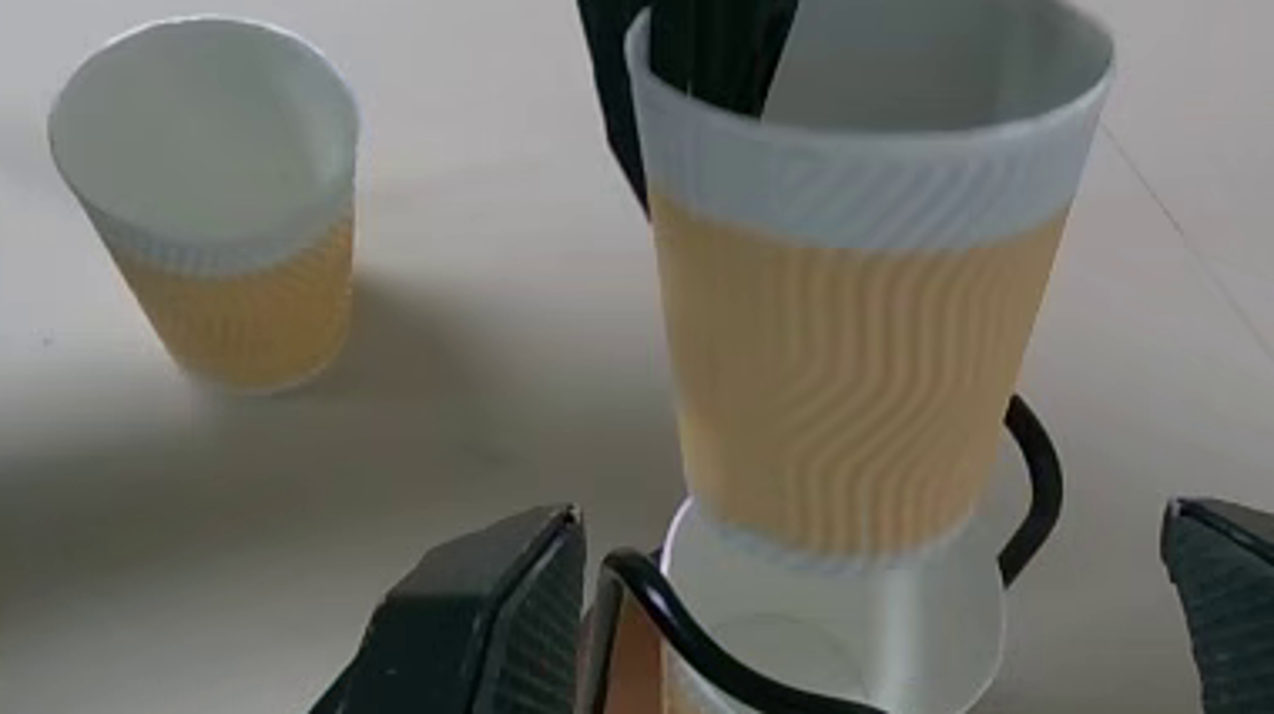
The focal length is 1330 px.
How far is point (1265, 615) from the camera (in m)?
0.086
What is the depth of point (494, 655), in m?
0.074
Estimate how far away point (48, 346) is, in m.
0.392
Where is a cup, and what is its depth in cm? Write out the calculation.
Location: (206, 132)
Endpoints: (142, 27), (338, 351)
Apparent size = √((338 - 142)² + (351 - 27)²) = 379 px
Real size ≈ 10.2 cm
Distance from the camera = focal length × real size / apparent size = 1330 × 10.2 / 379 = 35.8 cm
